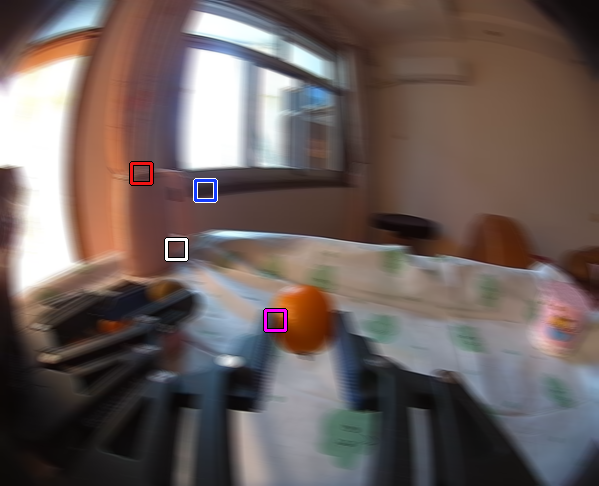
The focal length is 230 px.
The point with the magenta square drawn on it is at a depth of 117 millimetres.
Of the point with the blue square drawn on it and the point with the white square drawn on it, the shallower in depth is the point with the white square drawn on it.
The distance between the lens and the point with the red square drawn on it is 339 millimetres.
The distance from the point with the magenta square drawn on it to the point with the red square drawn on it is 415 millimetres.
